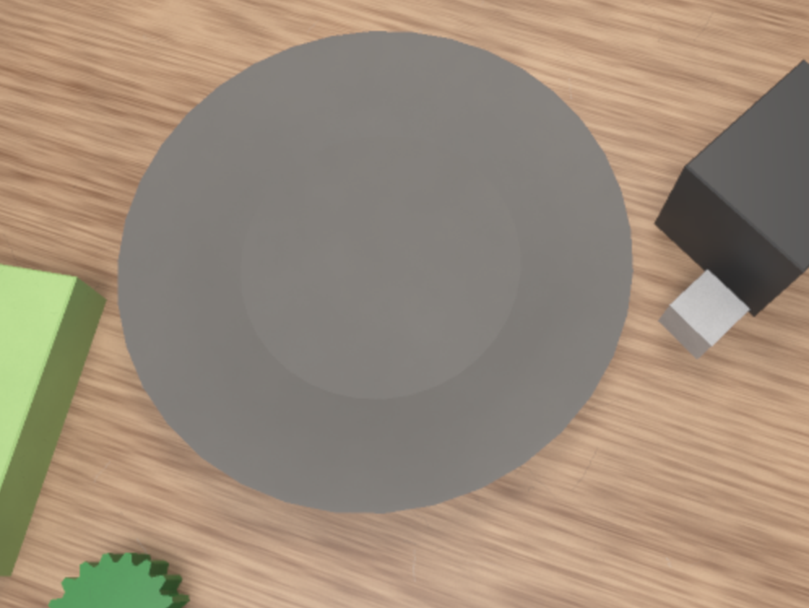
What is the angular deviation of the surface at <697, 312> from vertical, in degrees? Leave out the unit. 90
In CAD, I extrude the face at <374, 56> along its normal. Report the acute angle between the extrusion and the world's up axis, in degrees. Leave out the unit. 22
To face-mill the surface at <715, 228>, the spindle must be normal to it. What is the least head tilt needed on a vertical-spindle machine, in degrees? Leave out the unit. 90
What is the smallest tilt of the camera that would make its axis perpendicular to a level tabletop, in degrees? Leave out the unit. 18
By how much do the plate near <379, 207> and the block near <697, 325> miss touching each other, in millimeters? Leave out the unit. 15
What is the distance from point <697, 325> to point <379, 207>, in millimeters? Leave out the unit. 141
